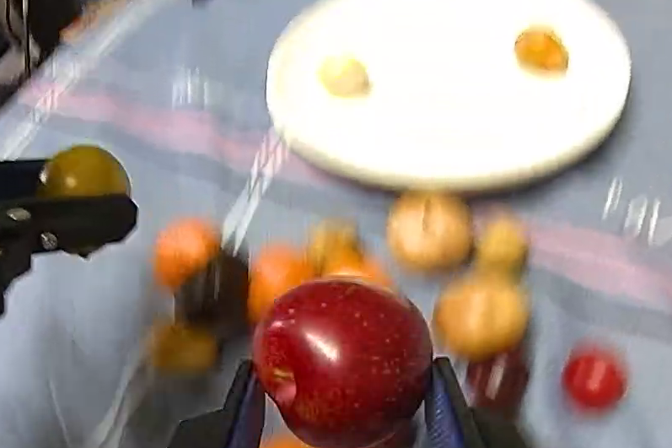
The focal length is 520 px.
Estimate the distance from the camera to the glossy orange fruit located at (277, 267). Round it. About 26 cm
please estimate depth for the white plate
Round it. About 34 cm
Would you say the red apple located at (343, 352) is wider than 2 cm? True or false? True
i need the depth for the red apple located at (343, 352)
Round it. About 10 cm
